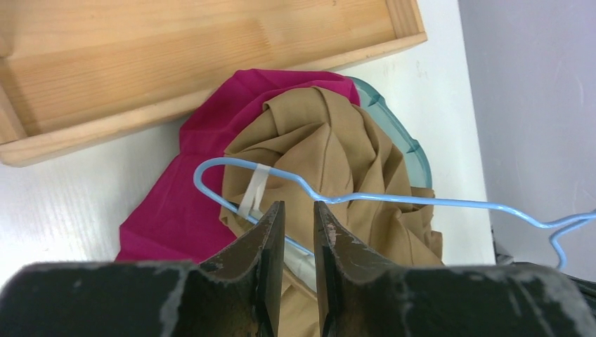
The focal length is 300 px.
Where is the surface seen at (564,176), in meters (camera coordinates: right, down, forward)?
(0.543, 0.014, 0.624)

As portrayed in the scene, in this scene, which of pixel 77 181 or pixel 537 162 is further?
pixel 537 162

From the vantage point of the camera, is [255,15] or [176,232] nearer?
[176,232]

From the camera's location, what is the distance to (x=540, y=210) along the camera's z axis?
2.215ft

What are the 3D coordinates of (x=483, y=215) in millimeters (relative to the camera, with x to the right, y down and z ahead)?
(406, 103, 680)

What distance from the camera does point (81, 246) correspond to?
30.0cm

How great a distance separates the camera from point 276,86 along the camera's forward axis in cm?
33.0

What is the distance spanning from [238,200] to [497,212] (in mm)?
751

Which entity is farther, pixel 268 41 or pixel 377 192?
pixel 268 41

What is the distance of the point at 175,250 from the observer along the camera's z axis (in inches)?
9.98

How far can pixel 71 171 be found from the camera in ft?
0.977

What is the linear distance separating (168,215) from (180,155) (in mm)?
65

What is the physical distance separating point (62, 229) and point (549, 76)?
0.836m

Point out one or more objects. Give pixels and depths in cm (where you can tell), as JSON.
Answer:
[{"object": "white band", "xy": [254, 190]}, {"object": "magenta cloth", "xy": [176, 203], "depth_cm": 26.5}]

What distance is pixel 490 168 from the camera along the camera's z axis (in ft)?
2.437

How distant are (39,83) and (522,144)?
0.838m

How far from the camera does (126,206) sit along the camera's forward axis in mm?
322

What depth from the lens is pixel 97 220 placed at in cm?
30.8
